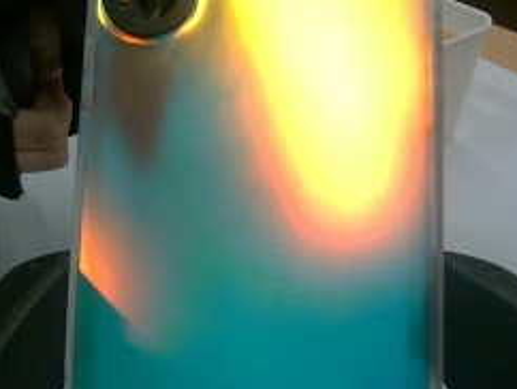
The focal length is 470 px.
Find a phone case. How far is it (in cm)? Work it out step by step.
Position in the image: (257, 253)
Opposite edges: (73, 256), (439, 256)
Apparent size = 439 - 73 = 366 px
True size ≈ 6.3 cm
Depth = focal length * true size / apparent size = 470 * 6.3 / 366 = 8.1 cm
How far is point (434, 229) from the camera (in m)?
0.080
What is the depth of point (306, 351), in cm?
7.9
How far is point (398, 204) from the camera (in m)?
0.079
